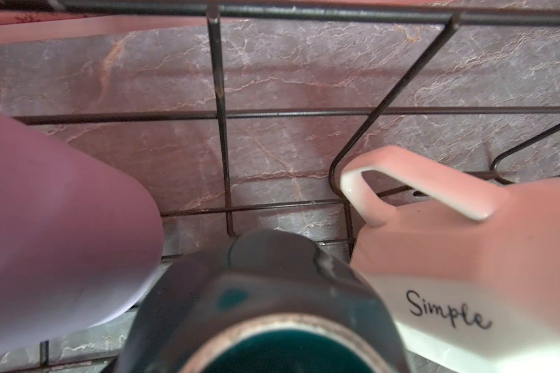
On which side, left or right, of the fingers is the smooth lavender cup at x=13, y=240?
left
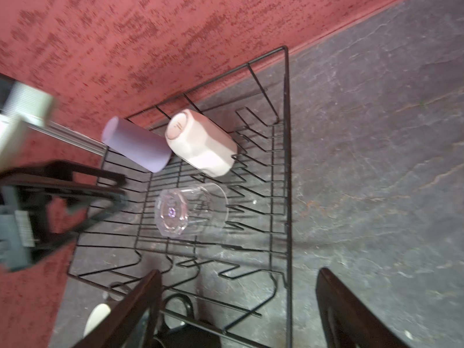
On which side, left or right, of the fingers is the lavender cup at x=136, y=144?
left
